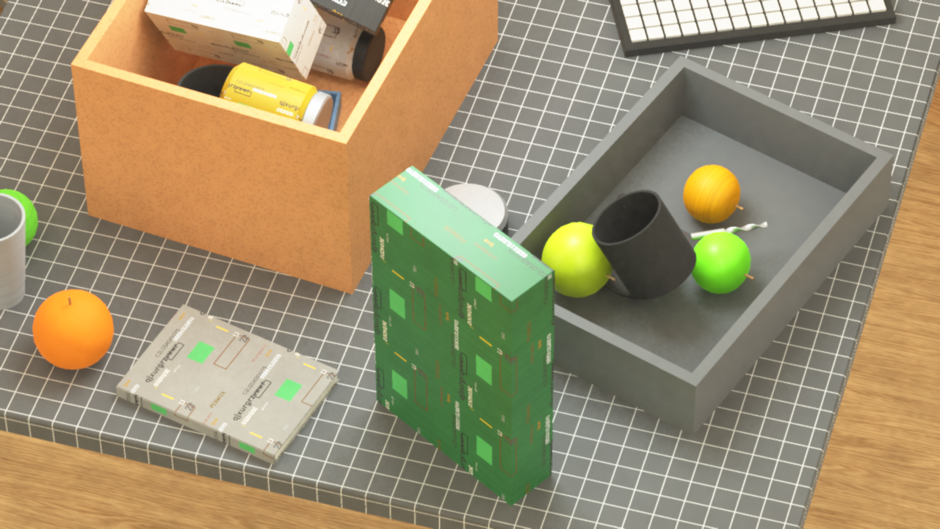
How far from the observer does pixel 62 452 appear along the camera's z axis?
4.914 meters

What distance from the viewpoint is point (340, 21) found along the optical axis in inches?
162.57

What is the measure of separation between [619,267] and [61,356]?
56.3 cm

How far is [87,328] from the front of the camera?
12.604 ft

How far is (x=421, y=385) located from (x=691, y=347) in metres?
0.303

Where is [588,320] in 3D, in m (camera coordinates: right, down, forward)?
(0.120, 0.057, 3.927)

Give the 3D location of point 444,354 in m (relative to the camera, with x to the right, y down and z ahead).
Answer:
(-0.024, 0.086, 3.700)

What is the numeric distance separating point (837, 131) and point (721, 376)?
0.336 metres

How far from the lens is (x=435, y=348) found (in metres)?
3.708

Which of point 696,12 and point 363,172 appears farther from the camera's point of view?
point 696,12

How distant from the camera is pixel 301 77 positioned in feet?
13.138

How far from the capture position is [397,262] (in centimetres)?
367.1

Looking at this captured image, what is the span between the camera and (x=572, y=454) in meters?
3.812

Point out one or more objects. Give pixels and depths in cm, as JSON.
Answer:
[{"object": "mug", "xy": [644, 244], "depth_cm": 383.1}, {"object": "box", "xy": [463, 334], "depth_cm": 365.1}]

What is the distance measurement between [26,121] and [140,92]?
30.4 centimetres

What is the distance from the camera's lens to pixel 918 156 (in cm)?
525.8

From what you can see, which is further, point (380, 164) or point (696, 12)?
point (696, 12)
